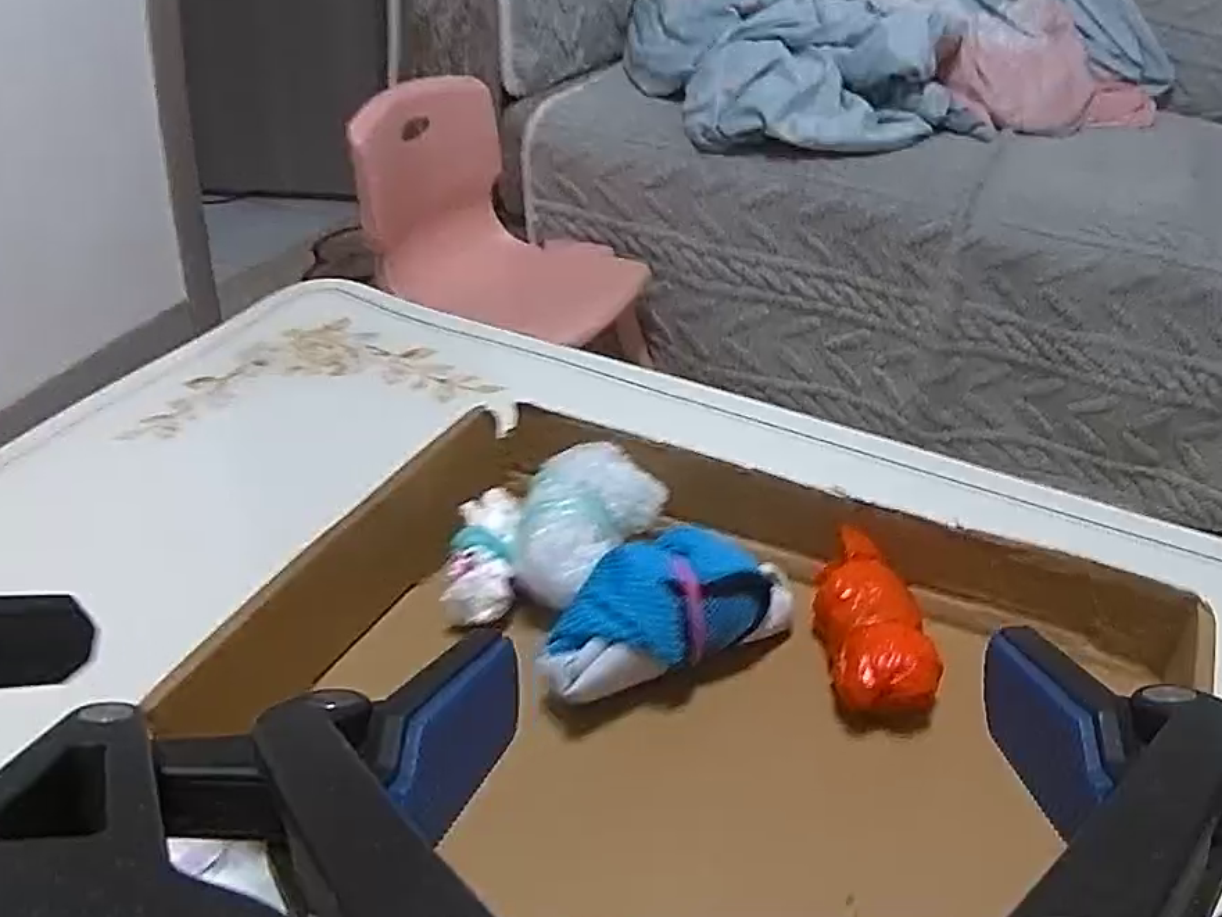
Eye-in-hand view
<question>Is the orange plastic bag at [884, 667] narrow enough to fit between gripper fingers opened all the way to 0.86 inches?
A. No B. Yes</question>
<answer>A. No</answer>
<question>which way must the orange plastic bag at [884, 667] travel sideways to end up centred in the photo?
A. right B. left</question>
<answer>B. left</answer>
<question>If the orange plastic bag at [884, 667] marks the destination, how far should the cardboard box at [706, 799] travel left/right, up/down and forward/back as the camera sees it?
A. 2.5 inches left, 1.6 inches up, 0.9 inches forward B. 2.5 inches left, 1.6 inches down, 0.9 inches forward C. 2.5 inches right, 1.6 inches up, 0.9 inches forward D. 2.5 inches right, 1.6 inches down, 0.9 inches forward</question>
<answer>C. 2.5 inches right, 1.6 inches up, 0.9 inches forward</answer>
